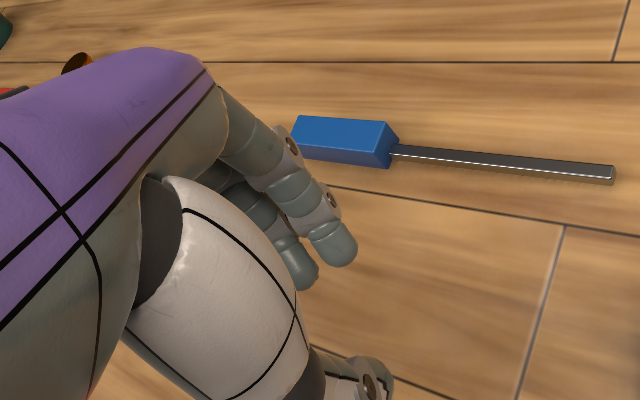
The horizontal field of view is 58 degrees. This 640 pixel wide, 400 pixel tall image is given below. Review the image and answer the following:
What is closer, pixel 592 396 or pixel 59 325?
pixel 59 325

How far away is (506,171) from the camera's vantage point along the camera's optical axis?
17.45 inches

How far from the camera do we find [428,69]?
0.536 m

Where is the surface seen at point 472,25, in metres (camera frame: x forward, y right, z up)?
(0.532, 0.141, 0.162)

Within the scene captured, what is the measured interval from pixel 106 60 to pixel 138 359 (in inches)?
19.89

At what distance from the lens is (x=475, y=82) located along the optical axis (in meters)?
0.502

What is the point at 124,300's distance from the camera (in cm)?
7.7

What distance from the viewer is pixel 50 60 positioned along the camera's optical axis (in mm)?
975

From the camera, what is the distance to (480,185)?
1.495 feet

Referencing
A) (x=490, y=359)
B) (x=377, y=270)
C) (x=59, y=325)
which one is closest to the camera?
(x=59, y=325)

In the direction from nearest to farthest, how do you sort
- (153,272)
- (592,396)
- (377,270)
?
(153,272) < (592,396) < (377,270)

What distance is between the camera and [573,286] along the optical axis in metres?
0.387

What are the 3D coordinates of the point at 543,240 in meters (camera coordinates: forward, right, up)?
(0.411, 0.160, -0.029)

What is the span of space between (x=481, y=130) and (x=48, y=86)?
42.4 centimetres

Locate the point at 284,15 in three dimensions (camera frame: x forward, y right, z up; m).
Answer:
(0.689, -0.043, 0.222)

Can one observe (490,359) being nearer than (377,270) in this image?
Yes

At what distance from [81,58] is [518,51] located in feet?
2.097

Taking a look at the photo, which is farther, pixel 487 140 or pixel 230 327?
pixel 487 140

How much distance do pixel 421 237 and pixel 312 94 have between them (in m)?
0.218

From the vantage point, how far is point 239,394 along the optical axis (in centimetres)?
10.2

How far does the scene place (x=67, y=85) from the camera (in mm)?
95

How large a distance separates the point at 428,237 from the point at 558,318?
116mm
